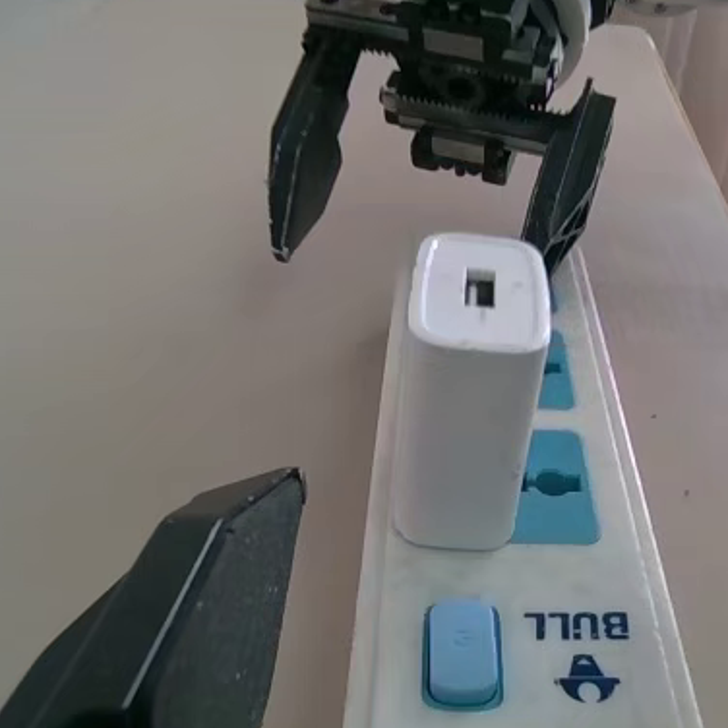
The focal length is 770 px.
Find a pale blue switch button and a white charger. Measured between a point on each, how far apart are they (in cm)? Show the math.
Pale blue switch button: at (461, 628), depth ≈ 12.9 cm
White charger: at (477, 304), depth ≈ 12.4 cm
Offset across the image ≈ 5.4 cm
Depth offset = 12.9 - 12.4 = 0.5 cm
Total distance = √(offset across the image² + depth offset²) = √(5.4² + 0.5²) = 5.4 cm
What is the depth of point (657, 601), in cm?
14.0
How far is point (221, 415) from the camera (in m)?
0.213
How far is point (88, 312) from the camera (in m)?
0.244
